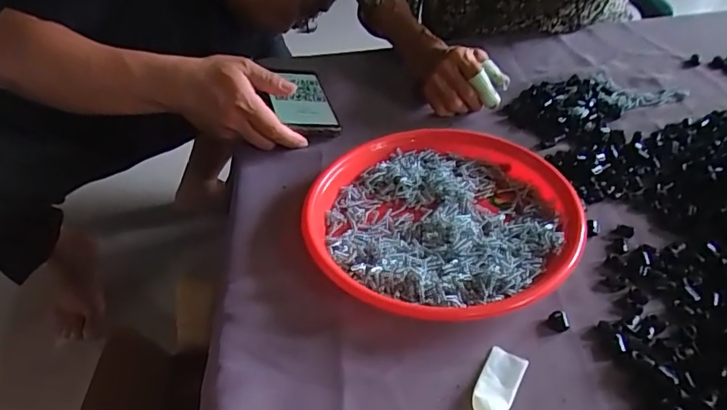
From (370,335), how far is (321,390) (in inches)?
2.12

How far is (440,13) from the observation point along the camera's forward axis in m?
0.753

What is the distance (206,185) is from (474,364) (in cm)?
97.8

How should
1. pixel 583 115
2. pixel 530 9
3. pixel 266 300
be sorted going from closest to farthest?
pixel 266 300 → pixel 583 115 → pixel 530 9

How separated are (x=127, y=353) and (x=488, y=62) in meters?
0.614

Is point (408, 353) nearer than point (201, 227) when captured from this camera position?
Yes

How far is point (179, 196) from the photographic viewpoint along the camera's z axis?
4.131 feet

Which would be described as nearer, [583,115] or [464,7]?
[583,115]

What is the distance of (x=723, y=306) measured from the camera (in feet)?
1.255

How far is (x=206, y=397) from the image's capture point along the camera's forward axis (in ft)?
1.193

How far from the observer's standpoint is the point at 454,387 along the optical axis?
1.181 feet

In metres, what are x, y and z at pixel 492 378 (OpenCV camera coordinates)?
(0.090, 0.121, 0.361)

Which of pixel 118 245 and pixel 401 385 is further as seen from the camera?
pixel 118 245

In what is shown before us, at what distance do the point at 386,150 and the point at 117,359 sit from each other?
49.2cm

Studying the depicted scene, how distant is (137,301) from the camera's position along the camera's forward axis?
3.976ft

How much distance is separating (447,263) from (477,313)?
0.057m

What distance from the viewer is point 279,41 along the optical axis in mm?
945

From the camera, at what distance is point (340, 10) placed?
2.734 feet

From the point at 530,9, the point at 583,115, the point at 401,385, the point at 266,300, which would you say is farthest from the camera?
the point at 530,9

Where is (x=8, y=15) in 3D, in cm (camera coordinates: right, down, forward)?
(-40.9, -21.8, 59.6)

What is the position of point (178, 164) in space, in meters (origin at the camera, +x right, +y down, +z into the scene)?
(-0.438, -0.096, 1.226)

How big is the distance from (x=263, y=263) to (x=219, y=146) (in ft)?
2.427

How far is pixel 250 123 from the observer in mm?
554
